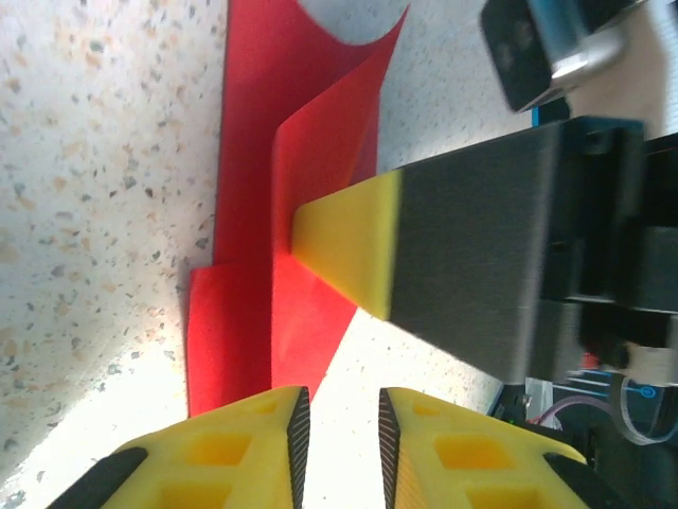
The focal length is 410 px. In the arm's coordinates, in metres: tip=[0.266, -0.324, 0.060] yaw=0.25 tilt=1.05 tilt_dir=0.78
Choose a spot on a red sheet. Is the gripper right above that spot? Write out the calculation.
Red sheet: at (267, 323)
Where the gripper would land: (203, 367)
Offset right in the picture ≈ 0.025 m
Offset up in the picture ≈ 0.009 m
Picture right, in the arm's axes = (cos(yaw), sin(yaw)) = (cos(0.25), sin(0.25)) = (0.969, 0.247)
Picture up, in the arm's axes = (-sin(yaw), cos(yaw)) = (-0.247, 0.969)
Move = offset right * picture right + offset up * picture up = 0.025 * (0.969, 0.247) + 0.009 * (-0.247, 0.969) = (0.022, 0.015) m
New position = tip + move = (0.266, -0.324) + (0.022, 0.015) = (0.288, -0.309) m
Distance to move = sqrt(0.022^2 + 0.015^2) = 0.027 m
Lined up (within 0.02 m)? 0.027 >= 0.02, so no
